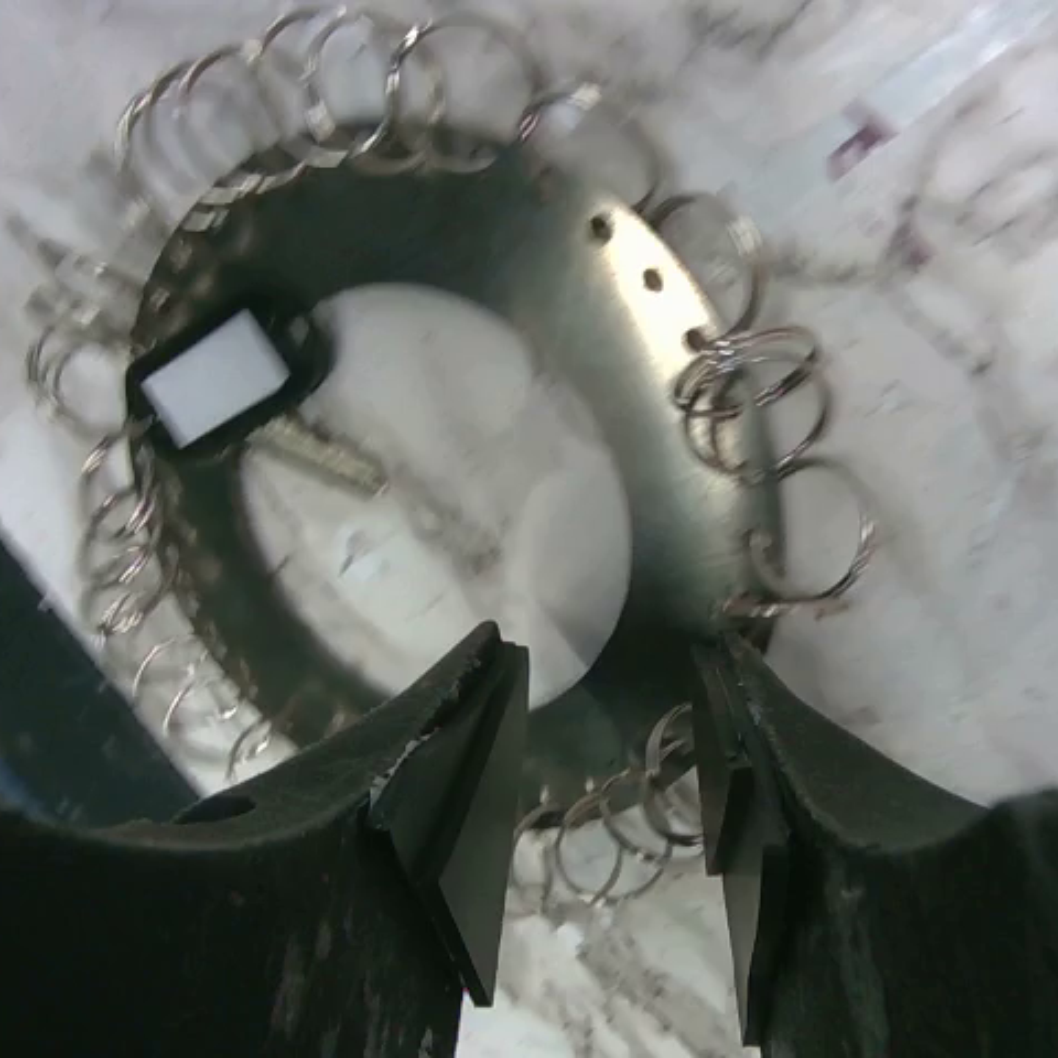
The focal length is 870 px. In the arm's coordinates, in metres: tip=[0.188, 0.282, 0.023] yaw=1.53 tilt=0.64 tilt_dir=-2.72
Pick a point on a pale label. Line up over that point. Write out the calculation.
Pale label: pixel (214, 382)
Spot straight below the gripper: (631, 623)
Gap right in the picture ≈ -0.086 m
Gap up in the picture ≈ 0.043 m
Picture right, in the arm's axes = (cos(yaw), sin(yaw)) = (cos(1.53), sin(1.53)) = (0.041, 0.999)
Picture up, in the arm's axes = (-sin(yaw), cos(yaw)) = (-0.999, 0.041)
Move = gap right * picture right + gap up * picture up = -0.086 * (0.041, 0.999) + 0.043 * (-0.999, 0.041) = (-0.046, -0.084) m
New position = tip + move = (0.188, 0.282) + (-0.046, -0.084) = (0.142, 0.198) m
Distance to move = sqrt((-0.046)^2 + (-0.084)^2) = 0.096 m
Lined up before the move (within 0.02 m)? 0.096 >= 0.02, so no
